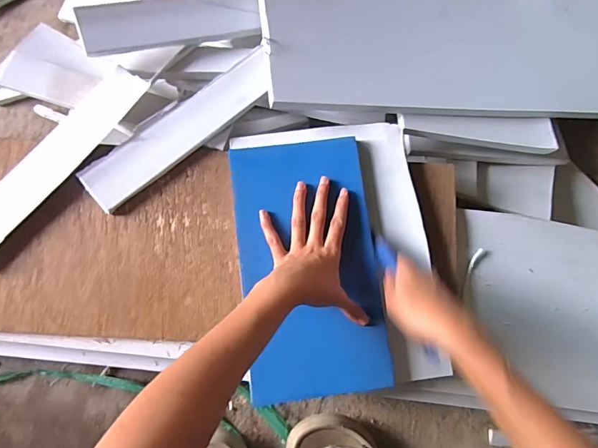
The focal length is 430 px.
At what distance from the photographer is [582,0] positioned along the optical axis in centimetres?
63.5

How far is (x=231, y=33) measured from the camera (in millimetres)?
545

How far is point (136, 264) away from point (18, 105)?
340mm

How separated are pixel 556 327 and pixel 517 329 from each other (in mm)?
47

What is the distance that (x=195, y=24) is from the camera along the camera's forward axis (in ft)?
1.747

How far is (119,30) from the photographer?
511 millimetres

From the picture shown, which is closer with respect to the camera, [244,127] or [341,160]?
[341,160]

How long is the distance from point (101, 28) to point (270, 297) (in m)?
0.381

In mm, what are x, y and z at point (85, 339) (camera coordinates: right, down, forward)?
(-242, 131, 499)

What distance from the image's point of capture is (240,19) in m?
0.543

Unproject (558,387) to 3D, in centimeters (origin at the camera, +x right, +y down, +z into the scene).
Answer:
(30.9, 19.5, 49.2)

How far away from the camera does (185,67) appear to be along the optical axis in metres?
0.546

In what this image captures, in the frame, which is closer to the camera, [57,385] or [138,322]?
[138,322]

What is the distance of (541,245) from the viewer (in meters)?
0.508

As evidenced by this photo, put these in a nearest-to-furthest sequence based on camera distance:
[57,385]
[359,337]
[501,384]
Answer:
[501,384] < [359,337] < [57,385]

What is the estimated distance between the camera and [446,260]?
49.3cm

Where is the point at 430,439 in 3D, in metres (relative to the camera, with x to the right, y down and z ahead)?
(0.168, 0.275, 0.535)

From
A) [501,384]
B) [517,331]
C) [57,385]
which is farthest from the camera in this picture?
[57,385]

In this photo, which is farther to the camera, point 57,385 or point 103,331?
point 57,385

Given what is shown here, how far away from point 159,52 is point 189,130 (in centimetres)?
10.2

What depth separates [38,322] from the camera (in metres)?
0.496

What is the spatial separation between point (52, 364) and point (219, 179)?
321 millimetres
